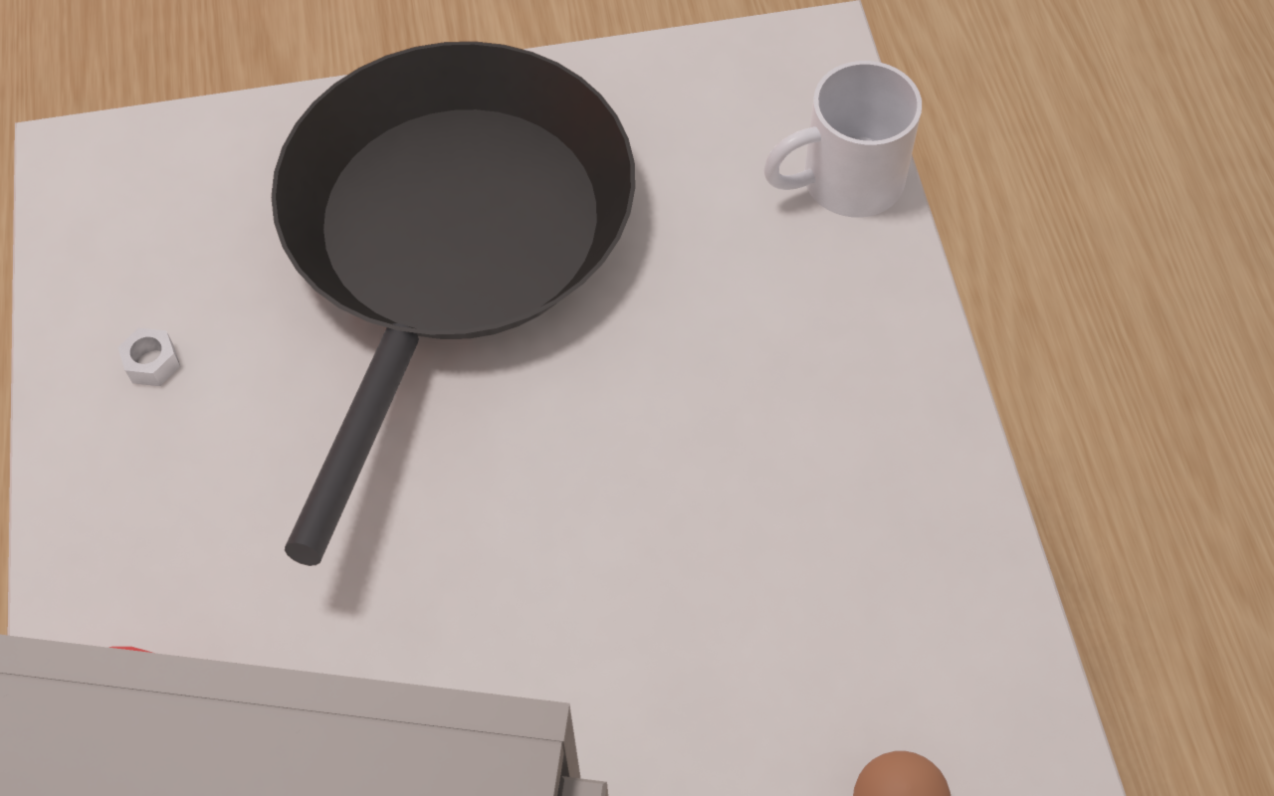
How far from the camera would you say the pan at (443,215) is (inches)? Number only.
42.7
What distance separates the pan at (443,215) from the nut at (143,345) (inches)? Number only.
8.5
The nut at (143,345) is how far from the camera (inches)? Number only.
40.6
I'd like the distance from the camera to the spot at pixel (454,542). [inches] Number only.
38.2
